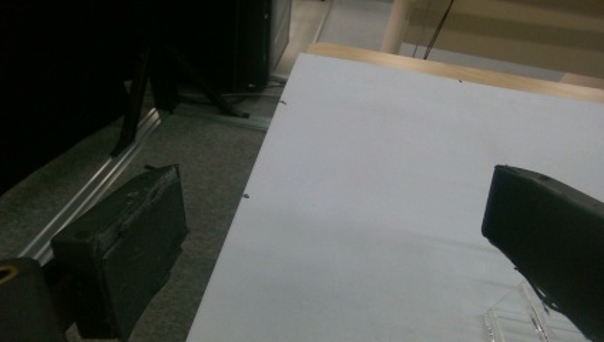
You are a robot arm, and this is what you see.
the depth at the metal rail at (x=91, y=193) (m)? Just the number. -> 1.040
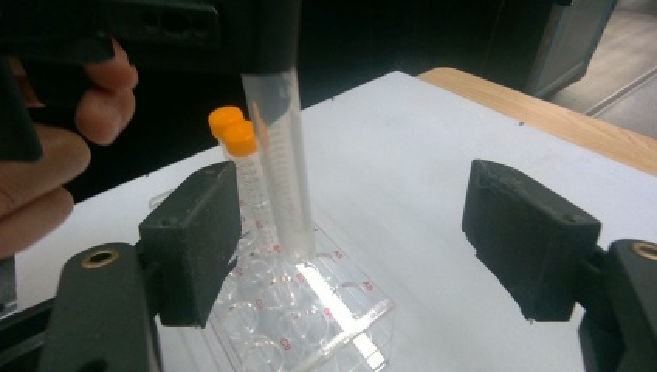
the depth at pixel (x=464, y=323) (m)? Just the number. -> 0.221
